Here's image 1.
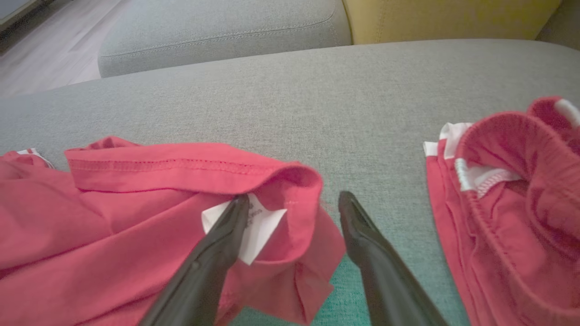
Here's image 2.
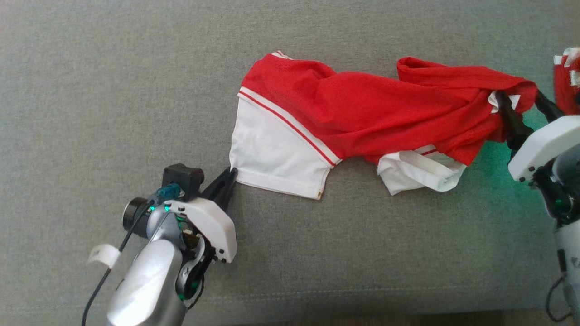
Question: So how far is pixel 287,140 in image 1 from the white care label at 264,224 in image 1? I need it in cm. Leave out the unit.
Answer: 10.7

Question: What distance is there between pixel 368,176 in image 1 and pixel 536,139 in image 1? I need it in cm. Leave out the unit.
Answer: 9.1

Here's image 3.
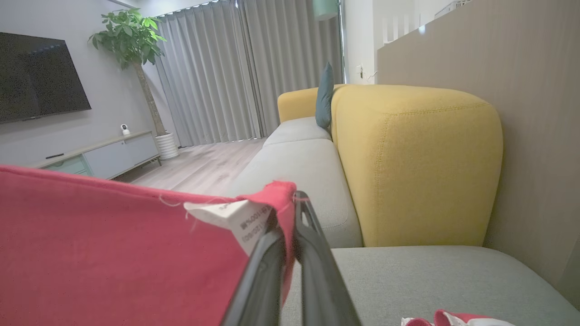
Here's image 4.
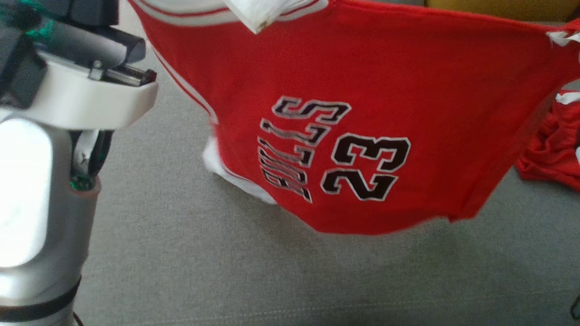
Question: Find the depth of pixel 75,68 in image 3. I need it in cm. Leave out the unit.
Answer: 229.3

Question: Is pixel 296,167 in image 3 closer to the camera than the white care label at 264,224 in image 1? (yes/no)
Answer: No.

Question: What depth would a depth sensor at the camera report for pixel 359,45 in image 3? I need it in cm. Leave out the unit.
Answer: 205.3

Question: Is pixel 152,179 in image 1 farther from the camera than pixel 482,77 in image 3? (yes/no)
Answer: No.

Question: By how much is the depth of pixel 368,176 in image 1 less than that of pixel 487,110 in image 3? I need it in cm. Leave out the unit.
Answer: 30.6

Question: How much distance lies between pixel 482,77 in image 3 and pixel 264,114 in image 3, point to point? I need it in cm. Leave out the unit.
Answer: 348.2

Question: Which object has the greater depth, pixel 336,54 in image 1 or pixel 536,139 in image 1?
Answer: pixel 336,54 in image 1

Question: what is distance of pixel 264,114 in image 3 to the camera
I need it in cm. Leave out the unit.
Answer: 380.2

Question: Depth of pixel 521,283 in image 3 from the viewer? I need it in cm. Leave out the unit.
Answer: 38.5

